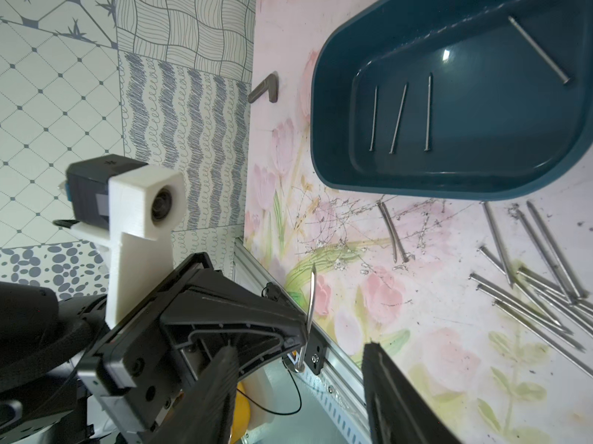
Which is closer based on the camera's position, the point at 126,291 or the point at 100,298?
the point at 126,291

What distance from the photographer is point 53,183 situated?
470 mm

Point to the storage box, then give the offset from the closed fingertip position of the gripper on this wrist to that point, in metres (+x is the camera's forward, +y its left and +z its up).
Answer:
(334, 127), offset (0.236, -0.051, 0.167)

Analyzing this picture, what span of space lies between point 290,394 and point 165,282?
1.604 feet

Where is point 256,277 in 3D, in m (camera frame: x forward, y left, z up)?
(0.638, 0.102, -0.132)

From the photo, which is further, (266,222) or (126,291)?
(266,222)

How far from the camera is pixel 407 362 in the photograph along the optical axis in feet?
1.026

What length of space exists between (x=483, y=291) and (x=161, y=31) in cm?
65.9

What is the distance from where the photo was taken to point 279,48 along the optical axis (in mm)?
468

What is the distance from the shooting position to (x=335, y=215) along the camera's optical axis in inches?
15.33

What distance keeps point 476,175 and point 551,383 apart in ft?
0.565

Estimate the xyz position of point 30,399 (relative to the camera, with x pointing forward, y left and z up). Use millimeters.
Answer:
(173, 182, -113)

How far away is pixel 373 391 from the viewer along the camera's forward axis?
3.39 inches

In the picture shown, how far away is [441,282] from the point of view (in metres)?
0.270

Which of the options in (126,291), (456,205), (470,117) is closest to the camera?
(126,291)

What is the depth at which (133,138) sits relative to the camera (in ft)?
1.700

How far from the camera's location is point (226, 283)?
0.165 meters

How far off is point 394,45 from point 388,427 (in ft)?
1.064
